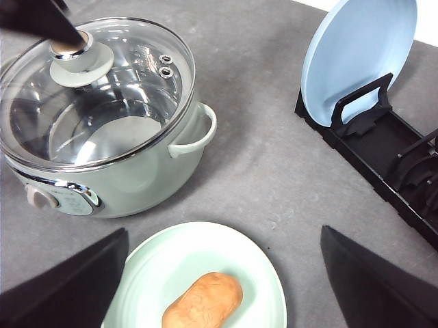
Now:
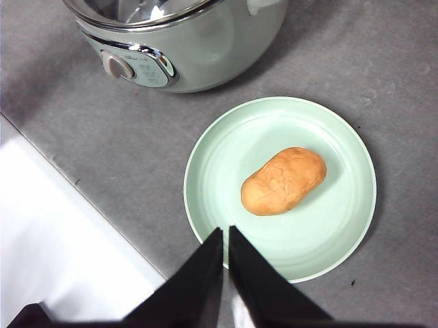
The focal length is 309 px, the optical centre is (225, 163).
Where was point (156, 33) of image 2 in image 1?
[85, 173]
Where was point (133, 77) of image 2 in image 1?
[56, 207]
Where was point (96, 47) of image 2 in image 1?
[22, 180]
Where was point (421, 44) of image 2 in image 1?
[310, 177]
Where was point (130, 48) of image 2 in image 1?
[56, 183]
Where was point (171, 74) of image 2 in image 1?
[96, 203]
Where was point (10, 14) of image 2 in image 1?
out of view
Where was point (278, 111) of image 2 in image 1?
[198, 235]
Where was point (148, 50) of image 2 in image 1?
[74, 186]
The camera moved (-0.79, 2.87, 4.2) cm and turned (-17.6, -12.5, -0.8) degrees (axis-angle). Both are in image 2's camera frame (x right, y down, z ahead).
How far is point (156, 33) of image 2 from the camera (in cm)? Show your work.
Same point in image 1: (85, 173)
Lens distortion: small
With the camera's turn undone = (85, 173) rotated by (17.6, 12.5, 0.8) degrees = (157, 77)
Parallax in y = 77 - 33 = 44 px
Pixels from centre = 77 - 163 = -86 px
Depth = (focal length * move down - pixels from centre * move ahead) / parallax = (309 * 2.87 - (-86) * 4.2) / 44 = (886.83 - (-361.2)) / 44 = 1248.03 / 44 = 28.4 cm
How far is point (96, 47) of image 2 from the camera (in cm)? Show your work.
Same point in image 1: (22, 180)
Lens distortion: small
With the camera's turn undone = (22, 180) rotated by (17.6, 12.5, 0.8) degrees = (104, 84)
Parallax in y = 84 - 47 = 37 px
Pixels from centre = 84 - 163 = -79 px
Depth = (focal length * move down - pixels from centre * move ahead) / parallax = (309 * 2.87 - (-79) * 4.2) / 37 = (886.83 - (-331.8)) / 37 = 1218.63 / 37 = 32.9 cm
